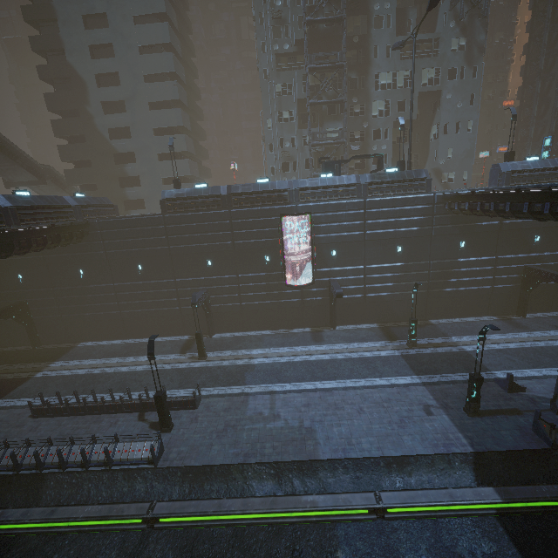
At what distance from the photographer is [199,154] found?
42.8 metres

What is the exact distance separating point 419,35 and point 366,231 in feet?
89.2

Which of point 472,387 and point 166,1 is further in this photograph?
point 166,1

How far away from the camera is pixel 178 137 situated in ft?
119

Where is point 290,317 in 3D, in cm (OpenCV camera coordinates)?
(117, 385, 2767)

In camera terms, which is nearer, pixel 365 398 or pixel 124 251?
pixel 365 398

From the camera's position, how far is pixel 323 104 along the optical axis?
33000 mm

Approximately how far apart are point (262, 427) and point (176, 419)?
5.45 meters

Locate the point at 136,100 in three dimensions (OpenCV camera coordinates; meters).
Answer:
(-17.99, -22.51, 35.22)

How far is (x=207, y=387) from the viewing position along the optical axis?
19.8 m

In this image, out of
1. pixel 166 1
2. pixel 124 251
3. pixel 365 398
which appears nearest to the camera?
pixel 365 398

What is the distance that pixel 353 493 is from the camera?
1238 centimetres

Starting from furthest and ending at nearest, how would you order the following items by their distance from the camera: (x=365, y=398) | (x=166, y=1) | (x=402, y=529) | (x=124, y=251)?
(x=166, y=1)
(x=124, y=251)
(x=365, y=398)
(x=402, y=529)

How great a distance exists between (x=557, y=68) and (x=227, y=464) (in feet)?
208

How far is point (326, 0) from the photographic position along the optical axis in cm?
3042

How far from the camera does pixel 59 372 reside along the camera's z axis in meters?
23.3

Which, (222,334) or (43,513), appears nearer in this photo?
(43,513)

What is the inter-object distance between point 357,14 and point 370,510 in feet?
151

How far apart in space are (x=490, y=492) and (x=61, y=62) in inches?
2191

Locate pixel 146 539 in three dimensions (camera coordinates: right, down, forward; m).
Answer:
(-5.67, 11.11, 11.91)

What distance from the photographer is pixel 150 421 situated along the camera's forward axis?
56.0 ft

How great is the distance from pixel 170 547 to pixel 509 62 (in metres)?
84.9

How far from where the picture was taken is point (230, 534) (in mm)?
11820
